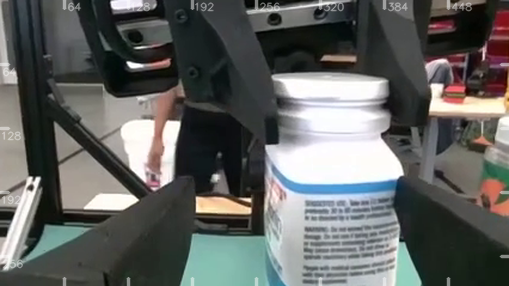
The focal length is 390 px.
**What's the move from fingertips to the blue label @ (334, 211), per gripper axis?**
1.1 centimeters to the right, 0.6 centimeters down and 0.2 centimeters back.

